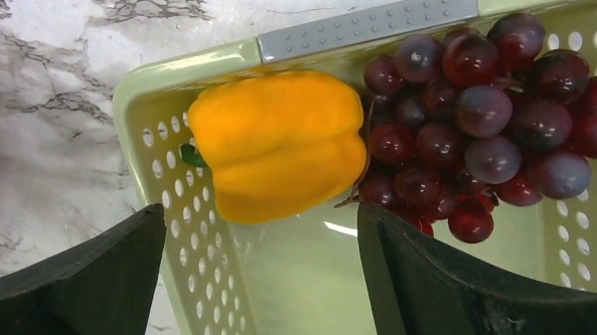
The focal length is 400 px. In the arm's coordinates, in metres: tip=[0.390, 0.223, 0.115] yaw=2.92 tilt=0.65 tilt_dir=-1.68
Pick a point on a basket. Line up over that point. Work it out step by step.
Basket: at (271, 306)
Going straight down, the gripper lands at: (270, 191)
Error right in the picture ≈ -0.010 m
Error up in the picture ≈ -0.105 m
Picture right, in the arm's axes = (cos(yaw), sin(yaw)) = (cos(2.92), sin(2.92)) = (-0.976, 0.220)
Picture up, in the arm's axes = (-sin(yaw), cos(yaw)) = (-0.220, -0.976)
Move = error right × picture right + error up × picture up = -0.010 × (-0.976, 0.220) + (-0.105) × (-0.220, -0.976) = (0.033, 0.100) m
Goal = tip + move = (0.390, 0.223) + (0.033, 0.100) = (0.423, 0.323) m
Distance to move = √(0.033² + 0.100²) = 0.105 m
Already lined up (within 0.02 m)? 0.105 ≥ 0.02, so no
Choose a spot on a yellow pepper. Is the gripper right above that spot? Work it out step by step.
Yellow pepper: at (282, 148)
Going straight down, the gripper lands at: (270, 191)
Error right in the picture ≈ 0.005 m
Error up in the picture ≈ 0.019 m
Picture right, in the arm's axes = (cos(yaw), sin(yaw)) = (cos(2.92), sin(2.92)) = (-0.976, 0.220)
Picture up, in the arm's axes = (-sin(yaw), cos(yaw)) = (-0.220, -0.976)
Move = error right × picture right + error up × picture up = 0.005 × (-0.976, 0.220) + 0.019 × (-0.220, -0.976) = (-0.009, -0.017) m
Goal = tip + move = (0.390, 0.223) + (-0.009, -0.017) = (0.381, 0.206) m
Distance to move = √((-0.009)² + (-0.017)²) = 0.019 m
Lined up (within 0.02 m)? 0.019 < 0.02, so yes
